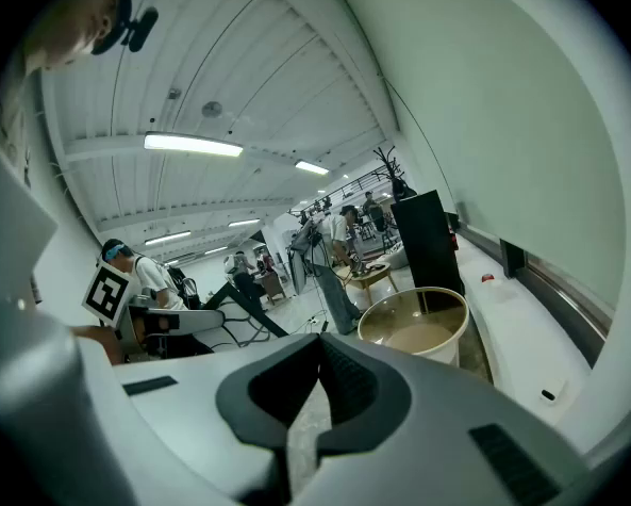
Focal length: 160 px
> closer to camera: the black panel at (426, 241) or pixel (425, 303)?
Pixel (425, 303)
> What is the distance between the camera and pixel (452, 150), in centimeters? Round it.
78 cm
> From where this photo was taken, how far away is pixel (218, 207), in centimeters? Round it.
365 cm
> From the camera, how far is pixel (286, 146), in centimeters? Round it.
264 cm
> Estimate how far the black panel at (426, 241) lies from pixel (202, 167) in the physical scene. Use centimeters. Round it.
321 cm
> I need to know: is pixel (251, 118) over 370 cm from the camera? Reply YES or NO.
NO
